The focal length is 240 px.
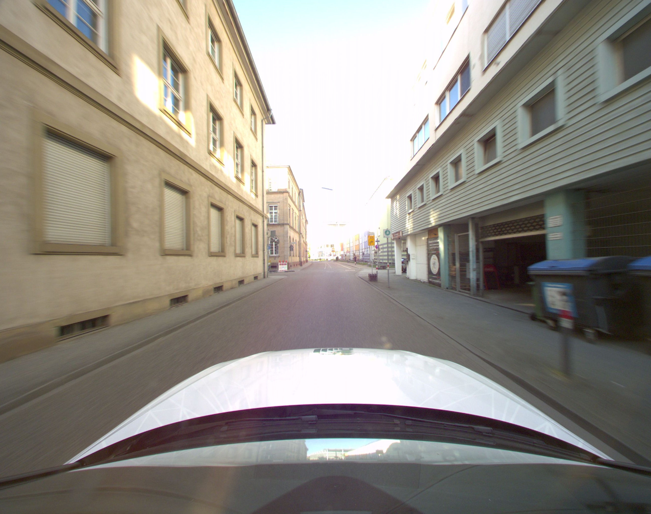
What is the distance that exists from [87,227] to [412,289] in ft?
37.6

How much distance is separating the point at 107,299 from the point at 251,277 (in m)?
10.1

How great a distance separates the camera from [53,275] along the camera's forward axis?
4307 mm

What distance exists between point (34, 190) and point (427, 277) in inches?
596

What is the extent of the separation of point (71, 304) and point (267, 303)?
5.40 meters

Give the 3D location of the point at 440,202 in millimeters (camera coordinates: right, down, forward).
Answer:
(5076, -2418, 11185)

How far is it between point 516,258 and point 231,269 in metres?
15.1

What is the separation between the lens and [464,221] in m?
10.3

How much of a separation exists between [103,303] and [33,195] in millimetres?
2303

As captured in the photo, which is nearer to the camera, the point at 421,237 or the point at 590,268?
the point at 590,268

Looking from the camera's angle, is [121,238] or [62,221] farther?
[121,238]

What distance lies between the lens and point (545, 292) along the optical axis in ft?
16.2

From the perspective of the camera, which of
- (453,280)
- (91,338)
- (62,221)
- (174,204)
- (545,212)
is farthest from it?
(453,280)

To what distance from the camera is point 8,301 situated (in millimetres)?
3708

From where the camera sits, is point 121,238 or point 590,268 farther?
point 121,238

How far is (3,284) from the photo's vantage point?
3.65 m

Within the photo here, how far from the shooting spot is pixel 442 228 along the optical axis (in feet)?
38.0

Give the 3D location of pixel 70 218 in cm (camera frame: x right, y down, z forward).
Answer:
(-507, -71, 476)

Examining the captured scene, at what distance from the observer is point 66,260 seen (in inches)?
176

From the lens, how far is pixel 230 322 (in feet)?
21.9

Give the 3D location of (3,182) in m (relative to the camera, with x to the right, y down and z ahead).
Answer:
(-4.95, -1.09, 3.69)

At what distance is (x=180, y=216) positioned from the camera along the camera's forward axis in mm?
8243

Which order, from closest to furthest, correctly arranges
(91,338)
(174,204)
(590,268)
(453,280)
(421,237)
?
(590,268)
(91,338)
(174,204)
(453,280)
(421,237)
